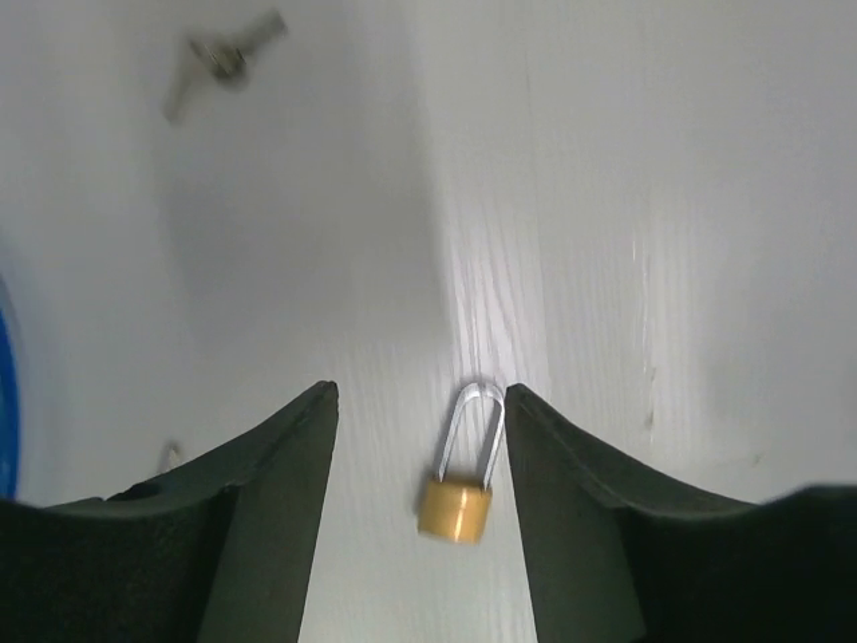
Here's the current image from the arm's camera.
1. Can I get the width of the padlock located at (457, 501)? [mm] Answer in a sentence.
A gripper closing on the padlock located at (457, 501) needs an opening of about 26 mm.
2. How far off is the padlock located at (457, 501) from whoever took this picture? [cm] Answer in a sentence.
The padlock located at (457, 501) lies at roughly 23.4 cm from the camera.
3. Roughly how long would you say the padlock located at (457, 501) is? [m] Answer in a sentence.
Physically, the padlock located at (457, 501) is about 0.073 m in length.
